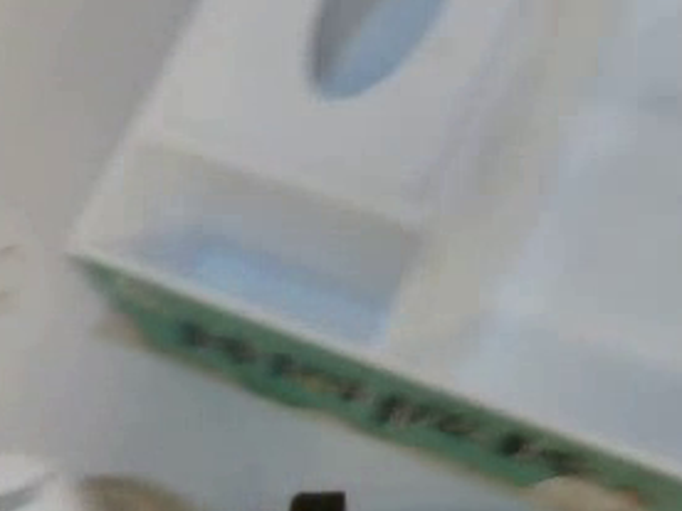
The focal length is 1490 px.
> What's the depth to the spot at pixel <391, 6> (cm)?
55 centimetres
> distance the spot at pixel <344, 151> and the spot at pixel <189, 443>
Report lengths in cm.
12 centimetres
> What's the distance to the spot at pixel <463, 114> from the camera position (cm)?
44 centimetres
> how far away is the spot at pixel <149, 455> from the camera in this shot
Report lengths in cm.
51 centimetres
